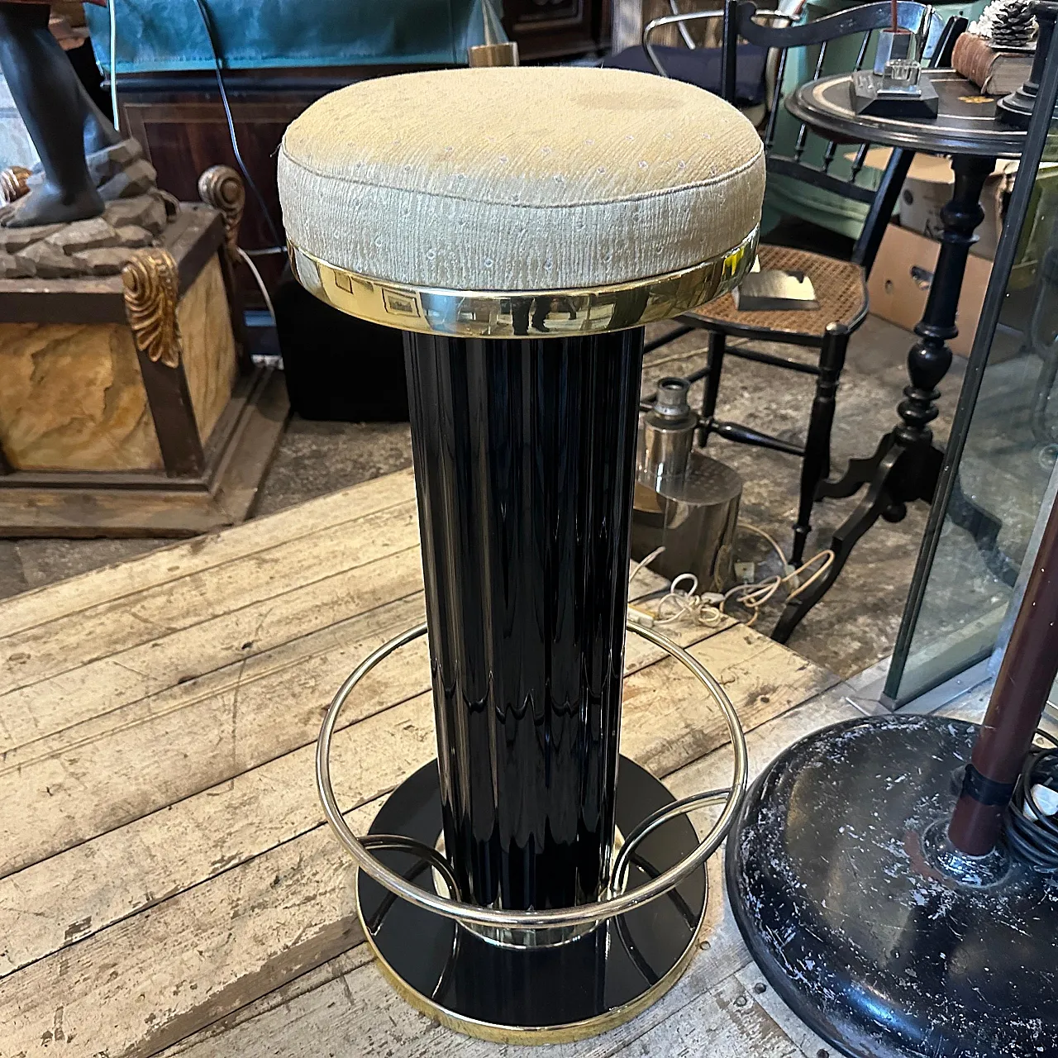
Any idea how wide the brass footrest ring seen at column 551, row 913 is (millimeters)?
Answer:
Probably around 388 millimeters.
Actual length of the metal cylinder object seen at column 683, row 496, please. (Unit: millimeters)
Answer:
My estimate is 321 millimeters.
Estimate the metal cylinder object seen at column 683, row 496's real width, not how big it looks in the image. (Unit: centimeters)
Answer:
About 16.2 centimeters across.
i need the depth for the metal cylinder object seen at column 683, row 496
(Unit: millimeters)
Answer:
I'd say 2155 millimeters.
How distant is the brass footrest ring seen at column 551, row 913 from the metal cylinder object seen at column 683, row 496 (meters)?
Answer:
Estimated: 0.940 meters.
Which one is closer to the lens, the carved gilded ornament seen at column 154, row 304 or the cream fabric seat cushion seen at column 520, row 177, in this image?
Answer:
The cream fabric seat cushion is closest.
